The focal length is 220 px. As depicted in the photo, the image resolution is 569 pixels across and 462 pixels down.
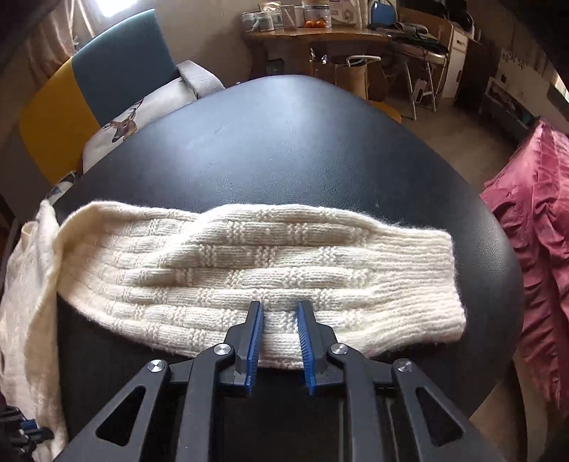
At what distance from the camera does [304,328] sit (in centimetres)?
9.3

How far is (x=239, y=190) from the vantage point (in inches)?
6.94

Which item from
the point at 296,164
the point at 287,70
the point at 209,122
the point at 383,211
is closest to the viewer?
the point at 383,211

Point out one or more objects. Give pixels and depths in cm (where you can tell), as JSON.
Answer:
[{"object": "deer-print cushion", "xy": [124, 124], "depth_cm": 47.9}, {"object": "cluttered wooden desk", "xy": [312, 36]}, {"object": "table", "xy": [284, 142], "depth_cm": 19.8}, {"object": "sleeve", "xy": [249, 256], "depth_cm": 13.3}]

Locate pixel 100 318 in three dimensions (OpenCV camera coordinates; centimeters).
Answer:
(-14.5, 5.8, 12.4)

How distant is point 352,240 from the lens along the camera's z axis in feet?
0.427

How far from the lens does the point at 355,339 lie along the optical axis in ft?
0.334

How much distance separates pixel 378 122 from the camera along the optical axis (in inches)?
7.95

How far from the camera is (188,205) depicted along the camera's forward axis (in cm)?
17.9

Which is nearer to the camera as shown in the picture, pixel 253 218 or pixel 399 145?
pixel 253 218

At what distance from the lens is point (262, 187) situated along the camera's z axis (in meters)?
0.174

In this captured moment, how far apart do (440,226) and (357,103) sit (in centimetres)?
19.2

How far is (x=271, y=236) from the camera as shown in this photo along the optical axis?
132 mm

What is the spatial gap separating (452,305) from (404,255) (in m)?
0.046

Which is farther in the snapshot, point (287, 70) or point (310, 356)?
point (287, 70)

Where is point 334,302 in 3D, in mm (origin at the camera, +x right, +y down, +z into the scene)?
(30, 30, 114)

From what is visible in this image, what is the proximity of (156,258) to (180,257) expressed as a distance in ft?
0.074

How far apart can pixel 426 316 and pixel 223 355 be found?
0.107m
